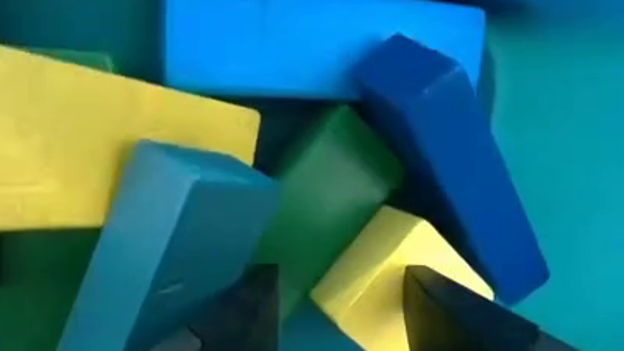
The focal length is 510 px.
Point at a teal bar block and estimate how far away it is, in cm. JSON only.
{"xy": [197, 202], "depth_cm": 7.3}
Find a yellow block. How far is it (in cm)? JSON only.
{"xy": [359, 289], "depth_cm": 10.7}
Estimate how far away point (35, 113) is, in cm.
6.8
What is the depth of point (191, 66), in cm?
9.7
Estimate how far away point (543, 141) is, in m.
0.133
